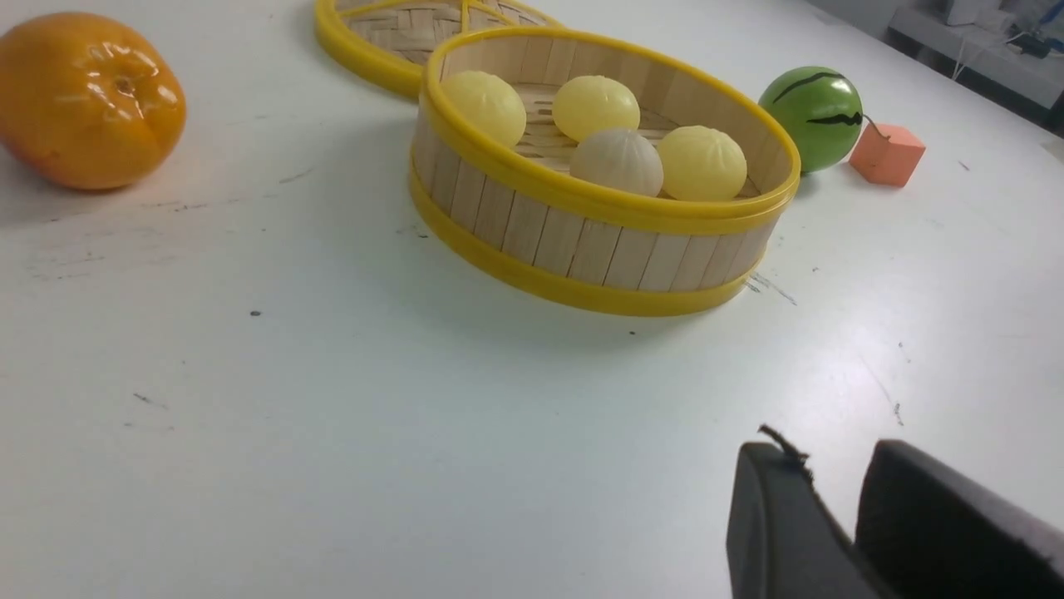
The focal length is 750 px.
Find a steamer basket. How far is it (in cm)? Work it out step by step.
Location: (583, 249)
Edge pixels: (416, 121), (776, 224)
Size in the image = sqrt((776 - 416)**2 + (224 - 121)**2) = 374 px
True size ~ 19.9 cm
Distance from the camera = focal length * true size / size in the image = 750 * 19.9 / 374 = 39.9 cm
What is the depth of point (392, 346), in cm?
33.4
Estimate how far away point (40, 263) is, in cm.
32.1
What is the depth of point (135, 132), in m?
0.342
